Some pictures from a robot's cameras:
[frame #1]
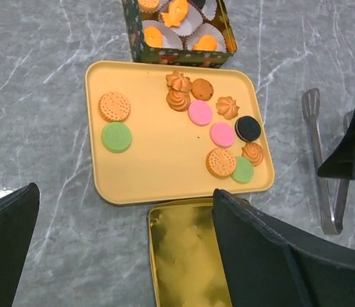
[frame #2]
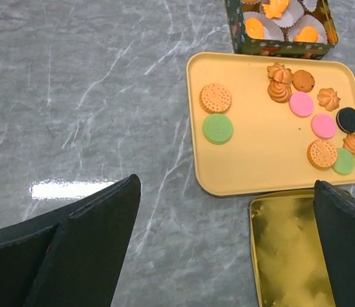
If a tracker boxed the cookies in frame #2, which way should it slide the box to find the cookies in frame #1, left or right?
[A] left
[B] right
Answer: A
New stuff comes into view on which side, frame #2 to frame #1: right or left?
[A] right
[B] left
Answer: A
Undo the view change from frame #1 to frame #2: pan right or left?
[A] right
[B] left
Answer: A
